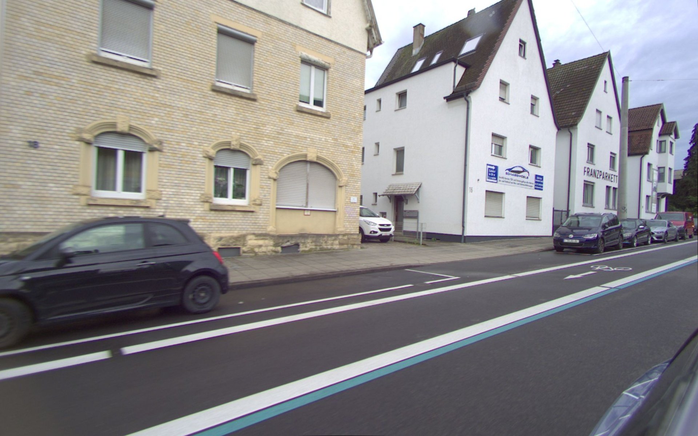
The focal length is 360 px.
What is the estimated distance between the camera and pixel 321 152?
12.6 meters

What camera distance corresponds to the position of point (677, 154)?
38742 millimetres

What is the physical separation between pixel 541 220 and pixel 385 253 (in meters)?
14.5

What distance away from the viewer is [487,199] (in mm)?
18857

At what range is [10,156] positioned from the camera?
7.83 m

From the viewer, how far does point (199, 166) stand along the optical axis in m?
10.2

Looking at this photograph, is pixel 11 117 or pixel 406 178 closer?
pixel 11 117

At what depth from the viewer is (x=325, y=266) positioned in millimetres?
9852

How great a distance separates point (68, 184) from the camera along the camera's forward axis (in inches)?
332

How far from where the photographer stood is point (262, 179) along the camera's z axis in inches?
448

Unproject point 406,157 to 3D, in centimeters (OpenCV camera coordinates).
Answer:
(362, -316, 2114)

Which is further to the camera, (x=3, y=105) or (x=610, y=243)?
(x=610, y=243)

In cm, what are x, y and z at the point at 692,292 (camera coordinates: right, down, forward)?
(685, 150, 711)

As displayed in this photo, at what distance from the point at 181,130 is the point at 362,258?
20.8 feet

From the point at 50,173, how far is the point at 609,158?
3521 centimetres

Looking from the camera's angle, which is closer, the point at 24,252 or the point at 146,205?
the point at 24,252

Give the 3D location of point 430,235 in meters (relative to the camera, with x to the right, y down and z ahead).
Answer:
(4.70, 1.15, 19.60)

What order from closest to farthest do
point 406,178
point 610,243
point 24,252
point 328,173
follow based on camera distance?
1. point 24,252
2. point 328,173
3. point 610,243
4. point 406,178

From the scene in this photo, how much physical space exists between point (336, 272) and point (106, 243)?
5280mm

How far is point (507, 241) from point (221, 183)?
14.2m

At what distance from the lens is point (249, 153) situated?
1118 cm

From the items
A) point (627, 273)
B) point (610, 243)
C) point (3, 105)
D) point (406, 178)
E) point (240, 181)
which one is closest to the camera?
point (3, 105)

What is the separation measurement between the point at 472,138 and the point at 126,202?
15.0 metres
